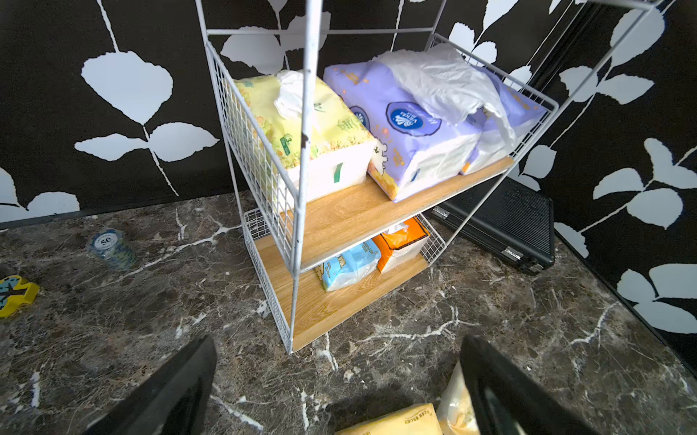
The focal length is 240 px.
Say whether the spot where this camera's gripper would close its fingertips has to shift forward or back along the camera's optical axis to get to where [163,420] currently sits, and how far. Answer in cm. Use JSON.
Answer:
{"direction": "back", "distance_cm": 3.3}

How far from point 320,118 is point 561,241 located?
738mm

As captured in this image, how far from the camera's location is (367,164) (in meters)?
0.218

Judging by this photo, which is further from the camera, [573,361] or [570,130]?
[570,130]

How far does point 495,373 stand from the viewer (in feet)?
0.251

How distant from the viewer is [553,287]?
0.515 metres

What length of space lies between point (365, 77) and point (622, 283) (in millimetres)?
794

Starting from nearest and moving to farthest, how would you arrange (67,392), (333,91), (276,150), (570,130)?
(276,150) < (333,91) < (67,392) < (570,130)

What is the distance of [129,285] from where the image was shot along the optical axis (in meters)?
0.375

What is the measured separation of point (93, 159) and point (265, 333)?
386 mm

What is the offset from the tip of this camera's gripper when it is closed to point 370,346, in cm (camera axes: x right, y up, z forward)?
(4.4, -14.9, 28.9)

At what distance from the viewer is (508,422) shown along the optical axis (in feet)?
0.260

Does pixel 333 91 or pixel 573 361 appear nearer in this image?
pixel 333 91

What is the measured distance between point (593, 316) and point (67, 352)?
0.879 metres

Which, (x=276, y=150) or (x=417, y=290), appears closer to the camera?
(x=276, y=150)

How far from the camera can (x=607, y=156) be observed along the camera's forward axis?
0.568m

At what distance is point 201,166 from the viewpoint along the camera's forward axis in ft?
1.589

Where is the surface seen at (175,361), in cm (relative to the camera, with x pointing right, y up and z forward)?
(-5.1, -4.3, 7.4)

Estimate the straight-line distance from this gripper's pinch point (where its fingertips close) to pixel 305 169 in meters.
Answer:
0.071

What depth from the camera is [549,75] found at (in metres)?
0.633

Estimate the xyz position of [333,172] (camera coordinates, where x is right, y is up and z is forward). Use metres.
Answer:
(-0.007, 0.030, 0.198)

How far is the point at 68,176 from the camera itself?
402 millimetres

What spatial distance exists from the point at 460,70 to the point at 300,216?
0.193 metres

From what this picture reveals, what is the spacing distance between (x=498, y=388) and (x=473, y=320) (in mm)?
431

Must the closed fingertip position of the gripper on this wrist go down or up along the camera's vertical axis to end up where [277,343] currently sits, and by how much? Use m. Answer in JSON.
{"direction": "down", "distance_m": 0.134}

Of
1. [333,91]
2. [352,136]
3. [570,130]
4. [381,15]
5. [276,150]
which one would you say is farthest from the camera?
[570,130]

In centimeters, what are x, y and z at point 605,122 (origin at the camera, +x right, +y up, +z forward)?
(60.7, 19.2, 56.1)
